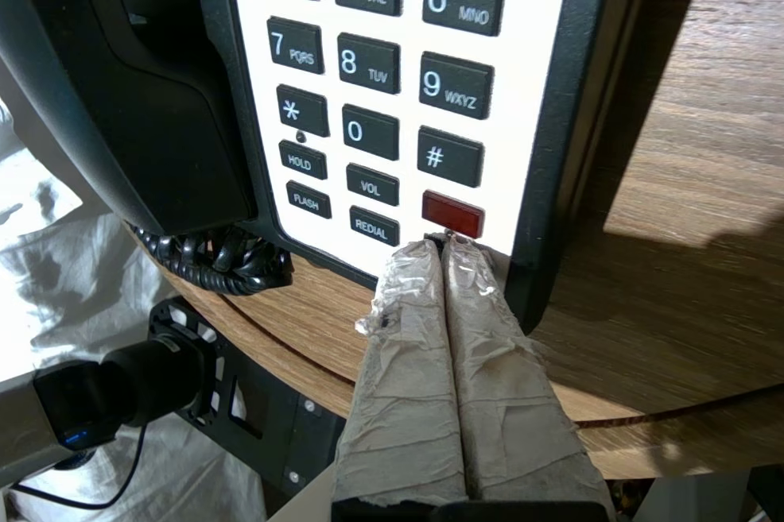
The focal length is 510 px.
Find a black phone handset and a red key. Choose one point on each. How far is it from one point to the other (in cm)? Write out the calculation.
Black phone handset: at (153, 118), depth ≈ 12.3 cm
Red key: at (453, 213), depth ≈ 11.3 cm
Gap in the image plane ≈ 7.6 cm
Depth gap = 12.3 − 11.3 = 1.0 cm
Distance = √(gap in the image plane² + depth gap²) = √(7.6² + 1.0²) = 7.7 cm
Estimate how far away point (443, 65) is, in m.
0.093
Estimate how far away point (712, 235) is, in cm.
11.9
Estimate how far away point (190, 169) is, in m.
0.136
